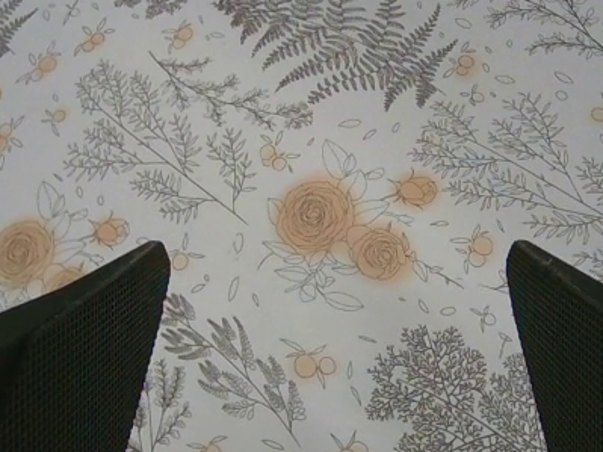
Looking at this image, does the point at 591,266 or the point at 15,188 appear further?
the point at 15,188

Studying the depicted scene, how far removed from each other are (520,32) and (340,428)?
0.776 feet

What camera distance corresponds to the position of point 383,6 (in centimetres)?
35.2

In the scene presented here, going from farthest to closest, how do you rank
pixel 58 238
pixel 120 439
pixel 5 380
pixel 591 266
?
pixel 58 238 > pixel 591 266 > pixel 120 439 > pixel 5 380

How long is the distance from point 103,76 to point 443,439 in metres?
0.29

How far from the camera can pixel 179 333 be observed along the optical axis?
0.32m

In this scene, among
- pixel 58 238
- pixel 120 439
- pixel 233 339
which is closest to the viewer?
pixel 120 439

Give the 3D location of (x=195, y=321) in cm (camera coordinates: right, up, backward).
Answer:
(-5.4, -4.9, -31.6)

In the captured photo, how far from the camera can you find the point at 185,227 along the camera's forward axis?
33.4 cm

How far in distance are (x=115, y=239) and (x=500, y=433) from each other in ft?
0.73

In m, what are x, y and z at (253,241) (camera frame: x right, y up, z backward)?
(-0.025, -0.008, -0.323)

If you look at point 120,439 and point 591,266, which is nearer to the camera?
point 120,439

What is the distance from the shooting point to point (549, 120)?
1.011ft

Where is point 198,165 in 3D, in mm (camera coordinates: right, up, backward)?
(-59, 35, -344)

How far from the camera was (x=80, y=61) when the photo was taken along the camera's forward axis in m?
0.39

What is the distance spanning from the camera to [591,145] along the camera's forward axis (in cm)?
29.9

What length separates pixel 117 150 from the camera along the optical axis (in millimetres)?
359

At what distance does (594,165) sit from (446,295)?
0.339 feet

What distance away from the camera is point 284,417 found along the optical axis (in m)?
0.29

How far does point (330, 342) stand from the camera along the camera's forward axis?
0.978 ft

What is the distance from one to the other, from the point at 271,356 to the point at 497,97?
18.4cm

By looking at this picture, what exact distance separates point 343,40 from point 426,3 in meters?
0.06

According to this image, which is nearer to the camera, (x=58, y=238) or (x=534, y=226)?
(x=534, y=226)
